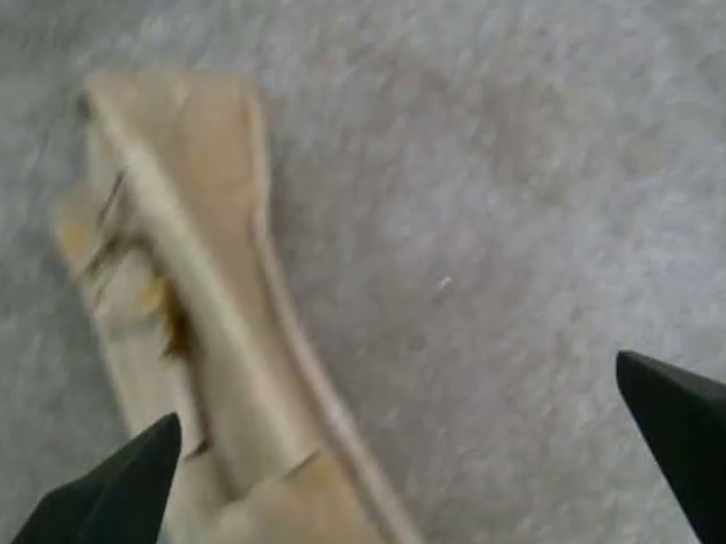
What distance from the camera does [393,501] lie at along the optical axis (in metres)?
0.18

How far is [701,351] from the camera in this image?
9.23 inches

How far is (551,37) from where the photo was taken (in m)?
0.27

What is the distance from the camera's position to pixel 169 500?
0.15 m

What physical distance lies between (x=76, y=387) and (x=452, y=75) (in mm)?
178

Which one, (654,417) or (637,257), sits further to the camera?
(637,257)

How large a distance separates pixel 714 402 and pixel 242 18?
0.655 ft

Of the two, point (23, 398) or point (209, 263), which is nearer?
point (209, 263)

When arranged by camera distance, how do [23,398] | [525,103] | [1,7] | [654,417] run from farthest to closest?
[525,103], [1,7], [23,398], [654,417]

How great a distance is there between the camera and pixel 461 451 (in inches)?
7.72

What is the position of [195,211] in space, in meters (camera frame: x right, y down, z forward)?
(-0.042, -0.011, 0.138)

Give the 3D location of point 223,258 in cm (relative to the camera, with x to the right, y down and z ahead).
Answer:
(-3.4, -0.2, 13.6)

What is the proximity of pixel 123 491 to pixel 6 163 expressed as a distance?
0.439 ft

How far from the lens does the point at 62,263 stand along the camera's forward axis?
0.18m

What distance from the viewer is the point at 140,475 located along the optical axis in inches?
4.15

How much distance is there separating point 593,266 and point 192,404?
0.17 m

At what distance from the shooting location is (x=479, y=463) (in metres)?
0.20

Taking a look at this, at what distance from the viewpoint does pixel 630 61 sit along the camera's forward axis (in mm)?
279

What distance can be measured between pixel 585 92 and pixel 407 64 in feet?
0.29

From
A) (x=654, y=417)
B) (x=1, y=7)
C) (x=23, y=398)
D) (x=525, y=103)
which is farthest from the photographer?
(x=525, y=103)

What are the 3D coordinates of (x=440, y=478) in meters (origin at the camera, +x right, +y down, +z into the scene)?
(0.027, 0.054, 0.191)

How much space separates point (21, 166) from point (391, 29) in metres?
0.15

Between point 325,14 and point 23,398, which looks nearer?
point 23,398
